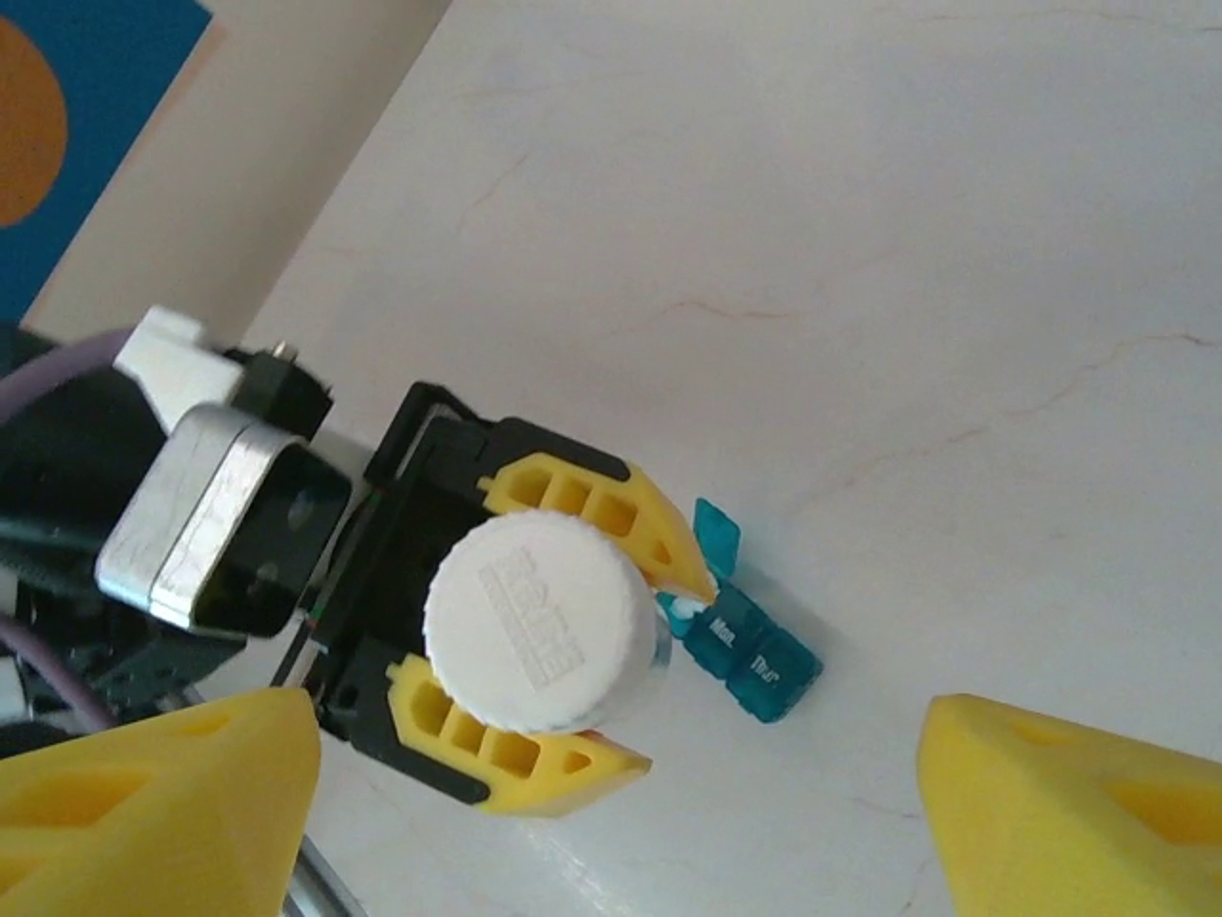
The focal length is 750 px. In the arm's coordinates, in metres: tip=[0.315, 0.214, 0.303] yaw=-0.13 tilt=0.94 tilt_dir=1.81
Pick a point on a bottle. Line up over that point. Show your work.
Bottle: at (541, 627)
Spot straight below the gripper: (895, 752)
Gap right in the image ≈ -0.029 m
Gap up in the image ≈ 0.018 m
Image right, in the arm's axes = (cos(yaw), sin(yaw)) = (cos(-0.13), sin(-0.13)) = (0.992, -0.130)
Image up, in the arm's axes = (-sin(yaw), cos(yaw)) = (0.130, 0.992)
Move = gap right · image right + gap up · image up = -0.029 · (0.992, -0.130) + 0.018 · (0.130, 0.992) = (-0.026, 0.022) m
Target = tip + move = (0.315, 0.214) + (-0.026, 0.022) = (0.289, 0.236) m
Length of the move = √((-0.026)² + 0.022²) = 0.034 m
Lined up before moving (within 0.02 m)? 0.034 ≥ 0.02, so no
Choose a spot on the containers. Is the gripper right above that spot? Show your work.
Containers: at (745, 650)
Spot straight below the gripper: (895, 752)
Gap right in the image ≈ -0.059 m
Gap up in the image ≈ 0.045 m
Image right, in the arm's axes = (cos(yaw), sin(yaw)) = (cos(-0.13), sin(-0.13)) = (0.992, -0.130)
Image up, in the arm's axes = (-sin(yaw), cos(yaw)) = (0.130, 0.992)
Move = gap right · image right + gap up · image up = -0.059 · (0.992, -0.130) + 0.045 · (0.130, 0.992) = (-0.053, 0.052) m
Target = tip + move = (0.315, 0.214) + (-0.053, 0.052) = (0.262, 0.266) m
Length of the move = √((-0.053)² + 0.052²) = 0.074 m
Lined up (within 0.02 m)? 0.074 ≥ 0.02, so no
